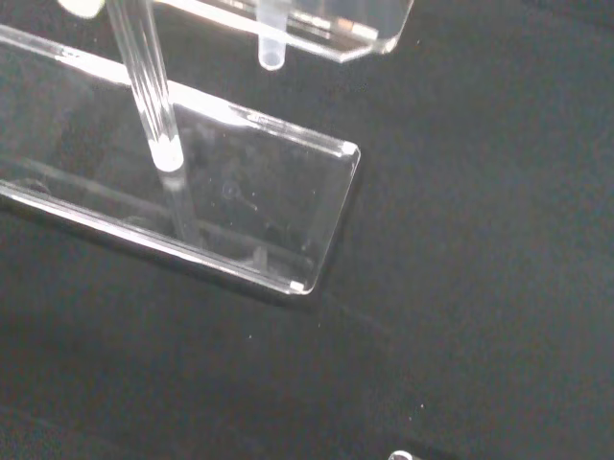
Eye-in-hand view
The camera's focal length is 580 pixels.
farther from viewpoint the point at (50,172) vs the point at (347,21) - The point at (50,172)
